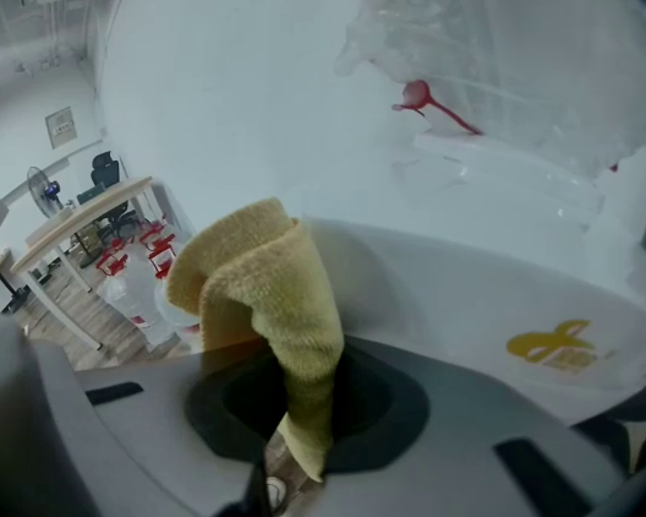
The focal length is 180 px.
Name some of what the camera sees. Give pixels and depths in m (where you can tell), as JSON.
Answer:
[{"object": "yellow logo", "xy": [554, 348]}, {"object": "folded yellow cloth", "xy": [267, 292], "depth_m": 0.069}]

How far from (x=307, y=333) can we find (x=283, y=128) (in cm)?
39.9

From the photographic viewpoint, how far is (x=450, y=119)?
0.19 meters

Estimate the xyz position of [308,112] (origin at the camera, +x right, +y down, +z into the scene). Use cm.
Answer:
(-2.3, -26.8, 28.4)

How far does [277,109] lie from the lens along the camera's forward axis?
0.31m

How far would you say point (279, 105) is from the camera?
300mm

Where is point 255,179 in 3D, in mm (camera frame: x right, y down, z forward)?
(-183, -213, 456)

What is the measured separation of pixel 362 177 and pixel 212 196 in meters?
0.60

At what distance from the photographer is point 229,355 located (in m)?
0.08

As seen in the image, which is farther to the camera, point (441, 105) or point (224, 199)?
point (224, 199)

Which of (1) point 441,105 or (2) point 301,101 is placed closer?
(1) point 441,105

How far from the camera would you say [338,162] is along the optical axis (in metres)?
0.32

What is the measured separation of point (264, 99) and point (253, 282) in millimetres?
426

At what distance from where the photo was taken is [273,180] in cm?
42.4

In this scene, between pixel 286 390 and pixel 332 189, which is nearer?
pixel 286 390

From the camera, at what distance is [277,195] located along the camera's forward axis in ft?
1.47

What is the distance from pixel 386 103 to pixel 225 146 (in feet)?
1.45

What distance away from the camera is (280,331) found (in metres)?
0.07
